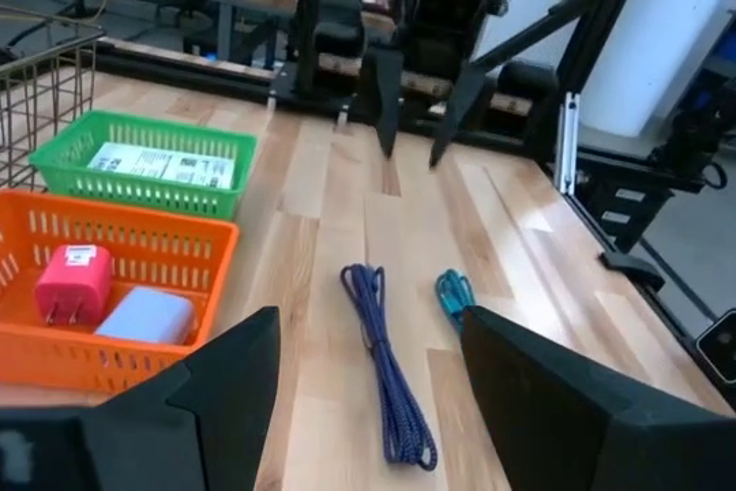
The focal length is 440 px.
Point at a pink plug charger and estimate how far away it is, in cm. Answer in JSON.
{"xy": [74, 285], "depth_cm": 25.2}
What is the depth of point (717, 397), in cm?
33.2
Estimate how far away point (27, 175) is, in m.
0.387
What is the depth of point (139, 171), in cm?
36.3
